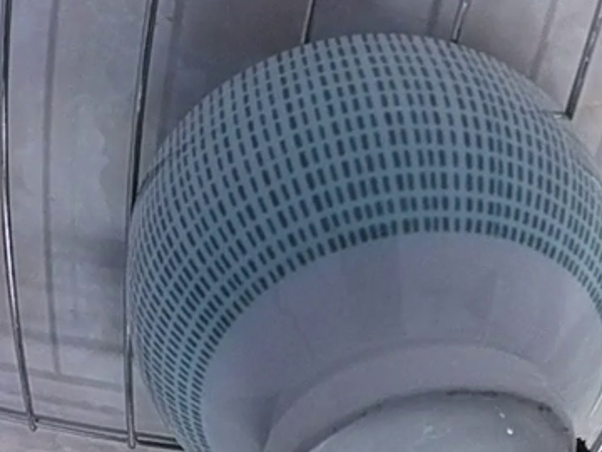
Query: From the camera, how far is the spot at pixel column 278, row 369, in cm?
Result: 8.1 centimetres
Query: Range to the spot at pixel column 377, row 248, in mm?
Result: 80 millimetres
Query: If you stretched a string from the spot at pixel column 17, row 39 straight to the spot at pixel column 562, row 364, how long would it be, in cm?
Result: 13.9 centimetres
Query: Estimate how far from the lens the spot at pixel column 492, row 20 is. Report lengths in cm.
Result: 13.4 centimetres
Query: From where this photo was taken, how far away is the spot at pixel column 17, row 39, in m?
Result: 0.131 metres
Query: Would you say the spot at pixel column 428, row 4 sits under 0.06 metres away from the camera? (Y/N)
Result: N
